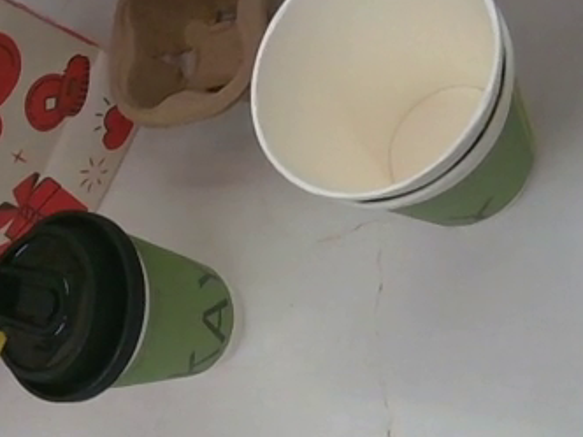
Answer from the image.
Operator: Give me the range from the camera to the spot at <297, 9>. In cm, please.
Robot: 25.8
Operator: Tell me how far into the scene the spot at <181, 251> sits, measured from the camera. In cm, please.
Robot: 42.1
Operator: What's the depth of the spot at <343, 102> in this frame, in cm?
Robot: 29.9
